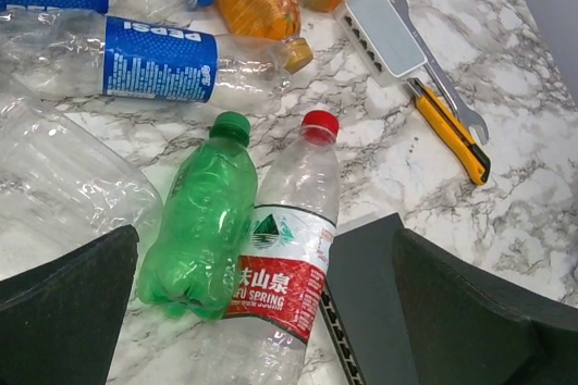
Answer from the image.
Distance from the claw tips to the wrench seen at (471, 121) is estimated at 444 mm.
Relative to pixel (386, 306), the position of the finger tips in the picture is higher.
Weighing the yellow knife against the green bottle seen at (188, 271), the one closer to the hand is the green bottle.
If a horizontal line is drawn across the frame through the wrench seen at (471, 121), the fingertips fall below it.
